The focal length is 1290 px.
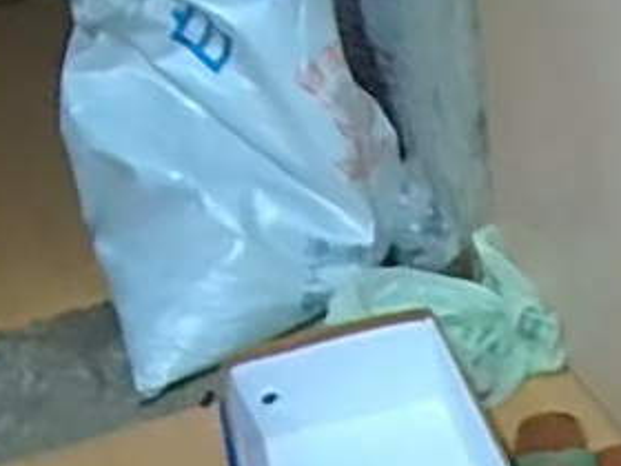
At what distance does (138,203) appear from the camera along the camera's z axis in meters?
1.38

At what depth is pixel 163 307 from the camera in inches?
52.95

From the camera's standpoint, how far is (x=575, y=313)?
1219 mm

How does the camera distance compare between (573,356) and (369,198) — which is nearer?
(573,356)

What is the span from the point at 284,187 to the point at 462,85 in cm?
22.4

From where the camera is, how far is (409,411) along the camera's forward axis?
123.4cm

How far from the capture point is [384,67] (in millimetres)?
1628

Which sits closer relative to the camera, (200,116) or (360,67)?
(200,116)

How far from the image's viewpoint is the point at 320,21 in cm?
139.6

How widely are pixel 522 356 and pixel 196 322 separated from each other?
344mm

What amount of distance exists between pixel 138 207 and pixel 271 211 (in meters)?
0.14

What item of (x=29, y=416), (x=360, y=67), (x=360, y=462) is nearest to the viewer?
(x=360, y=462)

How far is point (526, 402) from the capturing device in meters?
1.23

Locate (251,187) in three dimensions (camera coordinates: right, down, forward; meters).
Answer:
(-0.064, -0.050, 1.416)

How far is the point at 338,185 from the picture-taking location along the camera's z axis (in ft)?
4.60

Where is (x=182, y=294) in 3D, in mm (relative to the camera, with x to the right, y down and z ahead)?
(-133, 64, 1346)

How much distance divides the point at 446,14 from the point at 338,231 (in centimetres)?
26.1

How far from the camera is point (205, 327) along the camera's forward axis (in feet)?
4.50

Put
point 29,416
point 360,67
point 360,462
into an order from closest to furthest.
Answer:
point 360,462 < point 29,416 < point 360,67

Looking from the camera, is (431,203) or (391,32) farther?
(391,32)

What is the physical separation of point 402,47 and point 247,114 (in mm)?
284

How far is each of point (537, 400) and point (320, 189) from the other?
1.118ft

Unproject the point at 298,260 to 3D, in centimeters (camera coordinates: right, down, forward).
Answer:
(-1.3, 3.0, 140.8)
